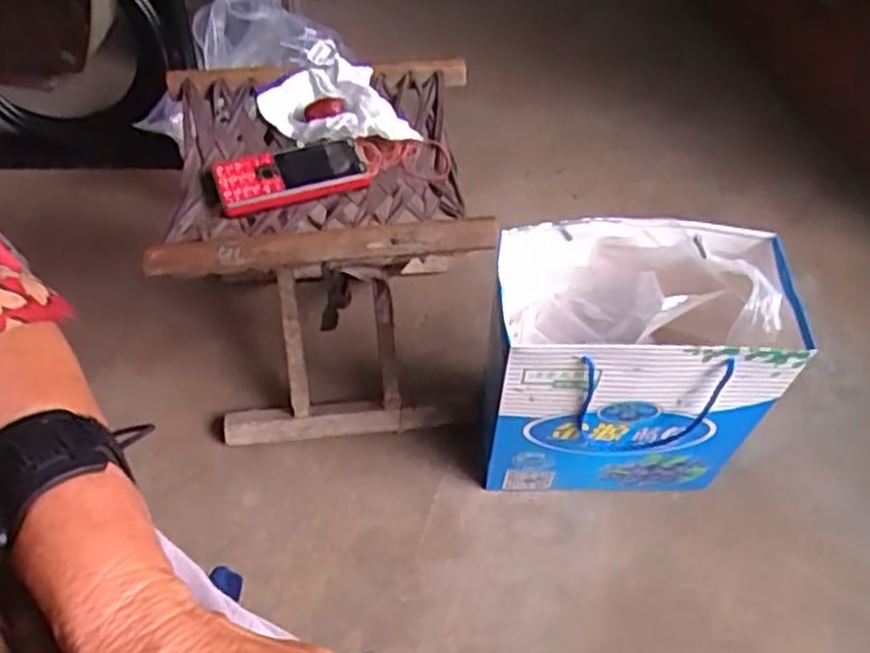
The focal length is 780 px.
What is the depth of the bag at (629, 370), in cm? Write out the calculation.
Edges: (488, 352), (816, 352)
True size ≈ 31.2 cm
Size in the image = 816 - 488 = 328 px
Distance = focal length * true size / size in the image = 780 * 31.2 / 328 = 74.2 cm
